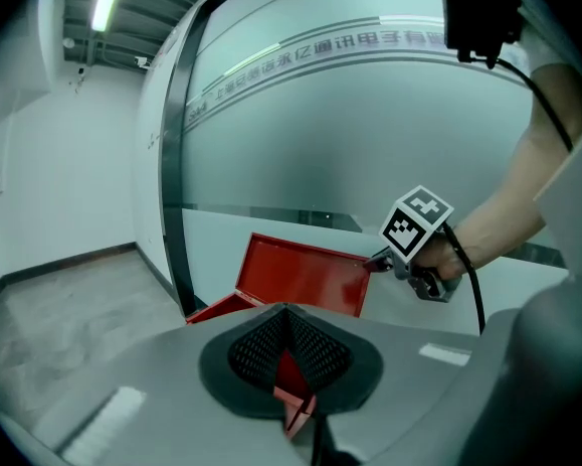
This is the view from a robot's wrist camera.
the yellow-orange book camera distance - Not in view
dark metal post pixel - (x=173, y=172)
